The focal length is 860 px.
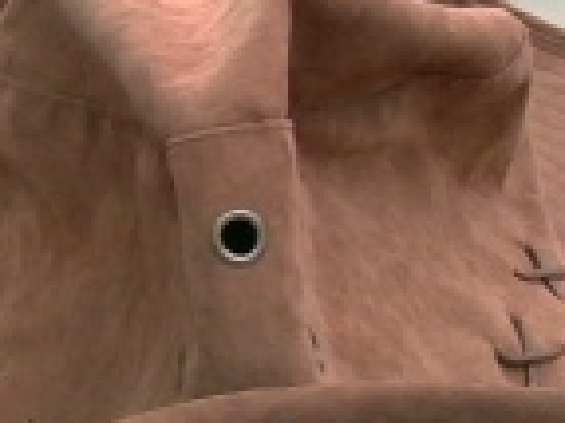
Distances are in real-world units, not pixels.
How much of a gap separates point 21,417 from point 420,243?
100mm

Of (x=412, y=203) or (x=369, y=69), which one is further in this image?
(x=412, y=203)

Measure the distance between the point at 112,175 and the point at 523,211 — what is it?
0.124 m

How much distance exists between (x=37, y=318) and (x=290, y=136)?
0.317ft

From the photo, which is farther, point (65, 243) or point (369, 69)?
point (65, 243)

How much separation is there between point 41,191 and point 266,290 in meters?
0.101

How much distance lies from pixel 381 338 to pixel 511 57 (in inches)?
3.11

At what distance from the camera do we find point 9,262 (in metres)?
0.216

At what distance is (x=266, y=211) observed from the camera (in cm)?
13.0

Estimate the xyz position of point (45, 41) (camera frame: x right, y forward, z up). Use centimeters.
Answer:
(-5.4, 19.0, 3.9)

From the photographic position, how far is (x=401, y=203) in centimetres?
20.9

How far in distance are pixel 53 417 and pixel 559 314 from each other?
12.6cm

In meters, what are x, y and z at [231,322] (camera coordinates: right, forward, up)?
(-0.008, 0.129, -0.016)

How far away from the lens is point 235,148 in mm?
130

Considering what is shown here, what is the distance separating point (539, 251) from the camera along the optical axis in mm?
247

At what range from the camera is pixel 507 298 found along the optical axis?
218 mm

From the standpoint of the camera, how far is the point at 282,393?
117 mm

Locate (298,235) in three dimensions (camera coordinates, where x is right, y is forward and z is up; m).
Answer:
(0.002, 0.133, -0.003)

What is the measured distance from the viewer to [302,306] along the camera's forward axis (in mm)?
132

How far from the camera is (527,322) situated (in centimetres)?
21.4
